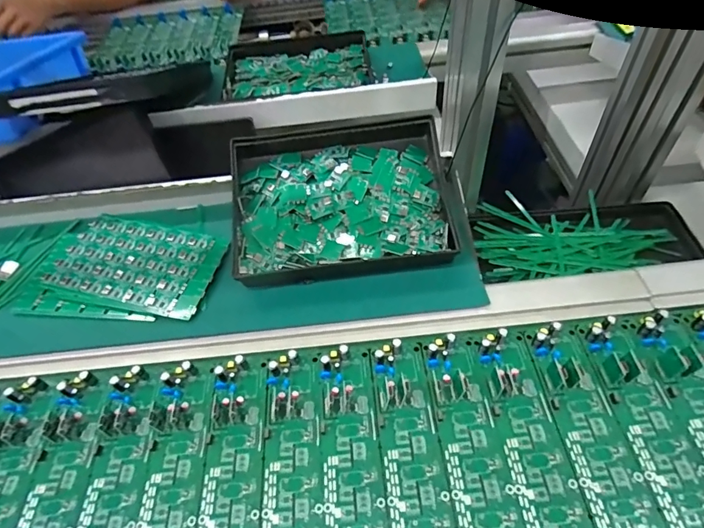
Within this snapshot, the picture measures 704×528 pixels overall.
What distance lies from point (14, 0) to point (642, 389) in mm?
1167

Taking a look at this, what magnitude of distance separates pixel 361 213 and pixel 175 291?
20.8cm

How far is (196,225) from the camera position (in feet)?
1.68

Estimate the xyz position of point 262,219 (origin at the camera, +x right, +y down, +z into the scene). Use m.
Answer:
(-0.094, -0.047, 0.459)

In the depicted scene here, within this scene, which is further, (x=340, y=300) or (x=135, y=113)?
(x=135, y=113)

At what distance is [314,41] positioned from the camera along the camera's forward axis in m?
0.74

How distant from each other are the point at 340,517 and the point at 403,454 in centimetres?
6.6

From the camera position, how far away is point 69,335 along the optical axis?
43.5cm

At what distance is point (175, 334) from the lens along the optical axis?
42.6 centimetres

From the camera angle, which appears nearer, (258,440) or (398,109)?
(258,440)

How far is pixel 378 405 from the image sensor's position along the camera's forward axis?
375 mm

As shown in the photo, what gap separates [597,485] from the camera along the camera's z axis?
32.4cm

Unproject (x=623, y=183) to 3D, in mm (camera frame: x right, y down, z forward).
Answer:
(373, -111, 602)

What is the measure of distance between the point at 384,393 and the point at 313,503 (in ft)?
0.33

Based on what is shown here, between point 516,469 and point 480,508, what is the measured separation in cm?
4.2

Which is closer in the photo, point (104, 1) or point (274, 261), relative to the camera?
point (274, 261)

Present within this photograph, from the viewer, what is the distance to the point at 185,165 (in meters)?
0.66

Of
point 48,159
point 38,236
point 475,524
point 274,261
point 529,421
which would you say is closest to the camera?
point 475,524

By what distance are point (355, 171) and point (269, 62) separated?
36.5cm

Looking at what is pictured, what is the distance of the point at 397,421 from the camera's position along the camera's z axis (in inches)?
14.41

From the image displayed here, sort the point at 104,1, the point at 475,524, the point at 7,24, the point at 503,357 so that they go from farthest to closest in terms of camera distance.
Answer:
the point at 104,1 > the point at 7,24 > the point at 503,357 > the point at 475,524

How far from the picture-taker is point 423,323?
0.42 meters

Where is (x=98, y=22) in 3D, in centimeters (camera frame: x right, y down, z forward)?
(-57.0, -54.4, 98.3)
